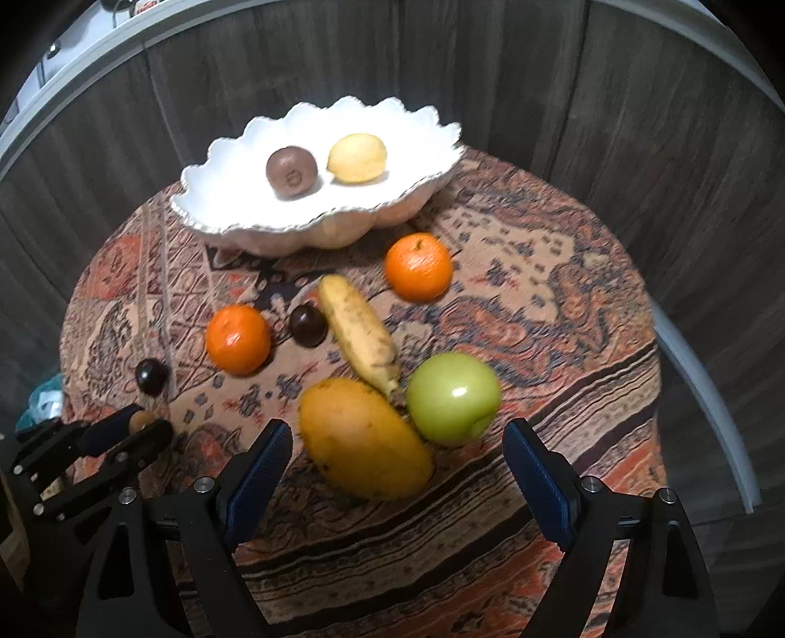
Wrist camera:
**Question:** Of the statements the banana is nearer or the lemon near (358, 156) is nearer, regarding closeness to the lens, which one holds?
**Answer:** the banana is nearer

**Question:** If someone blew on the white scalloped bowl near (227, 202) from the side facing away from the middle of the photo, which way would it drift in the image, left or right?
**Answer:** right

